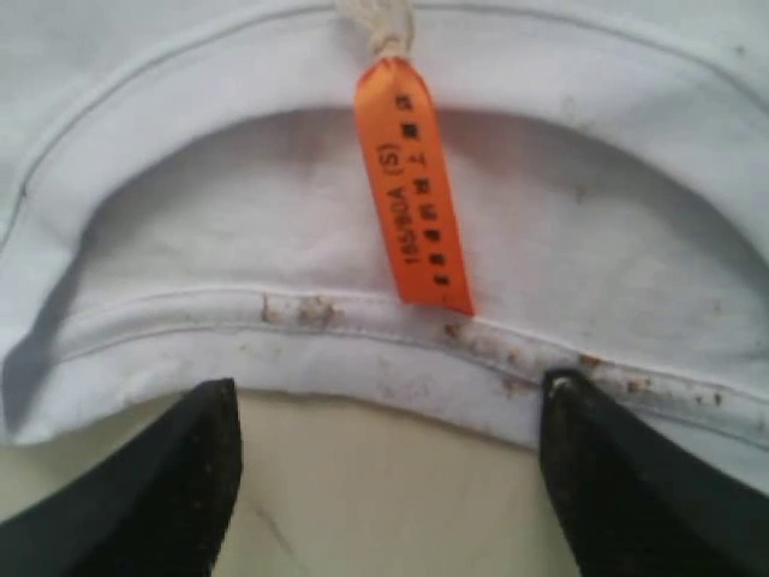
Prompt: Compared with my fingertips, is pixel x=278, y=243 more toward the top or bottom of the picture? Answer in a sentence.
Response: Pixel x=278, y=243 is closer to the top edge than the fingertips.

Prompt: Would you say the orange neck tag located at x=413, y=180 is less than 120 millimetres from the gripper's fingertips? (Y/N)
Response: Y

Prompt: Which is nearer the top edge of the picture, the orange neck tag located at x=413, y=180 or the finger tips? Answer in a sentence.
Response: The orange neck tag located at x=413, y=180 is nearer the top of the picture than the finger tips.

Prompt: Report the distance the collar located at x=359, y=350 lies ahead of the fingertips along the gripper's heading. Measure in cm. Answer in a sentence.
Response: Along the tool axis, the collar located at x=359, y=350 sits beyond the tool tip by 1.0 centimetres.

